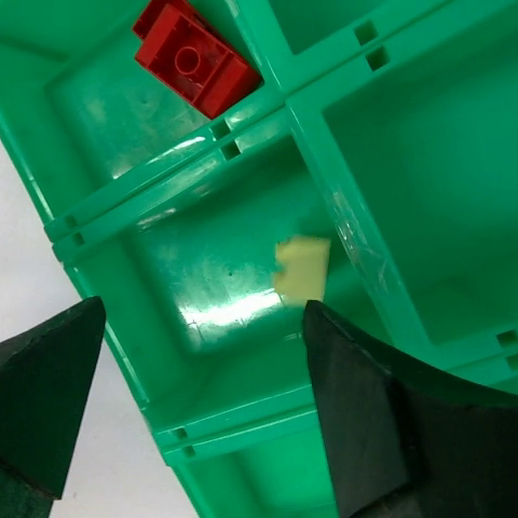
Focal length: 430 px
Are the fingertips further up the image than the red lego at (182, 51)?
no
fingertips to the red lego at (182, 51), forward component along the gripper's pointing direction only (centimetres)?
12.3 centimetres
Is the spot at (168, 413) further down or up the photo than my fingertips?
down
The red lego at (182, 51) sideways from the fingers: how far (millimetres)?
left: 12 millimetres
